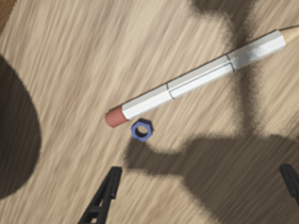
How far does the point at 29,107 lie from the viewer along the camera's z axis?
7.14 inches

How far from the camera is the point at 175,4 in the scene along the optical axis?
0.142 metres

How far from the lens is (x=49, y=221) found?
21.9cm

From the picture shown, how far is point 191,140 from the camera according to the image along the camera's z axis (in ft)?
0.566

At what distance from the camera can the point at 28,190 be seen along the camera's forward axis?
0.687 ft

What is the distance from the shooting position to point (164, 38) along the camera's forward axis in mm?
150

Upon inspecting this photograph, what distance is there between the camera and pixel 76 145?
187 mm

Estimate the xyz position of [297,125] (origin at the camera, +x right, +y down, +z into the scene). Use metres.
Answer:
(0.098, 0.009, 0.157)

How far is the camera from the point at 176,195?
19.2 cm

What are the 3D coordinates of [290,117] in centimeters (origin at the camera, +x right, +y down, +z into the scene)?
(9.2, 0.4, 15.6)

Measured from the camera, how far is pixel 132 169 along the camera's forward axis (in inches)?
7.43

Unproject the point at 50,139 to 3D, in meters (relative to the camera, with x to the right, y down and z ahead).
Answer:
(-0.068, 0.020, 0.189)
